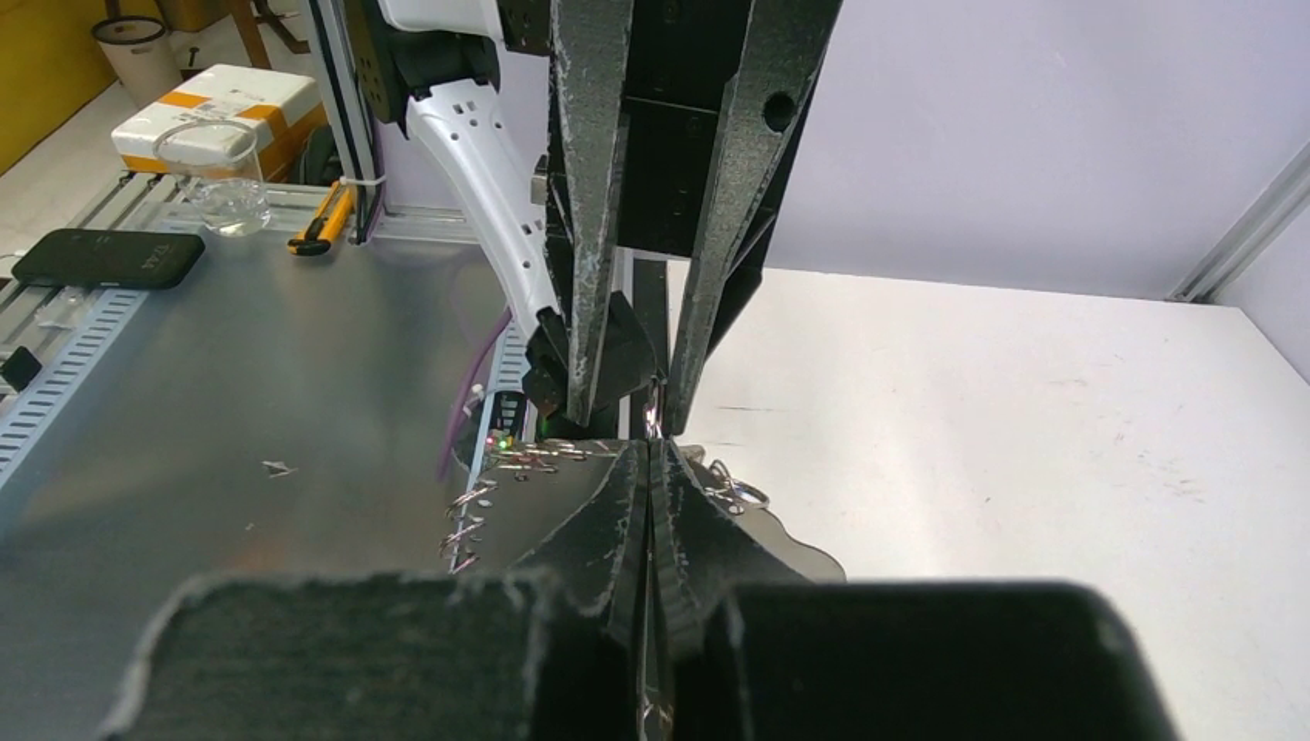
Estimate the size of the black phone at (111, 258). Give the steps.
True size ≈ 15.8 cm
Edge pixels: (24, 256), (195, 261)
Size in the image = √((195 − 24)² + (261 − 256)²) = 171 px
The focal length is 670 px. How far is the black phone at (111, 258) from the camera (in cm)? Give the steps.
Distance = focal length × true size ÷ size in the image = 670 × 15.8 ÷ 171 = 61.9 cm
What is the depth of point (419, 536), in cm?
49.8
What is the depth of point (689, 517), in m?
0.10
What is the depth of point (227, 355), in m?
0.59
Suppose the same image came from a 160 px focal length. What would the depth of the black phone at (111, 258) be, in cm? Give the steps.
Distance = focal length × true size ÷ size in the image = 160 × 15.8 ÷ 171 = 14.8 cm
